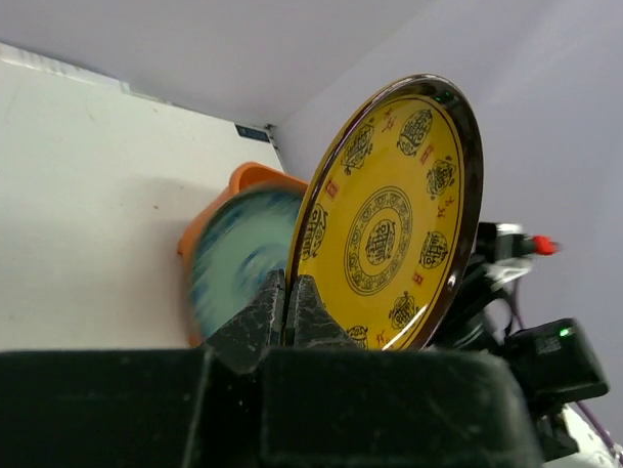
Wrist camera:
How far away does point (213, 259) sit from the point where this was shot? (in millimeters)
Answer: It's about 524 mm away.
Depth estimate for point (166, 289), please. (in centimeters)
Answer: Close to 55.8 cm.
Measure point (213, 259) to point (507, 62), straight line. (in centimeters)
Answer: ~64.4 cm
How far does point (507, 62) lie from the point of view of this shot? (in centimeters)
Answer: Somewhere near 74.5 cm.
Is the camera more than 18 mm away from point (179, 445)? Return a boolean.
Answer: True
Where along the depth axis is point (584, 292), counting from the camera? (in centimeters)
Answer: It's 69.6 cm away.
